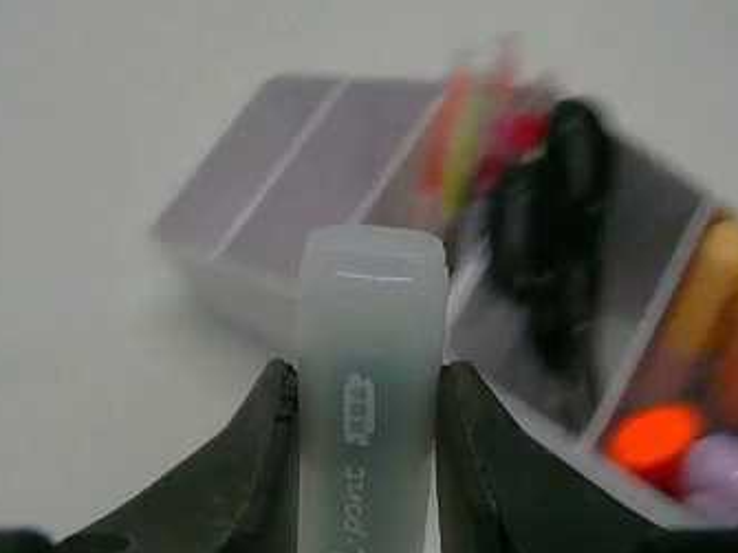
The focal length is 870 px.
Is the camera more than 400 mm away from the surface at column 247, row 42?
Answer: Yes
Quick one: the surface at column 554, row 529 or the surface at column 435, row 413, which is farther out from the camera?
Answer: Looks like the surface at column 435, row 413.
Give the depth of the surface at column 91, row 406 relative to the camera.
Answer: Close to 395 mm.
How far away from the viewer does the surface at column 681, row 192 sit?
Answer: Approximately 271 mm.
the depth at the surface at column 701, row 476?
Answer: 227 mm or so.
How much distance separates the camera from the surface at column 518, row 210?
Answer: The camera is 245 mm from the surface at column 518, row 210.
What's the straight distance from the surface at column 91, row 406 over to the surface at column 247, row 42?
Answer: They're about 213 mm apart.
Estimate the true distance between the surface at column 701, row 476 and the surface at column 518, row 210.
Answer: I get 86 mm.
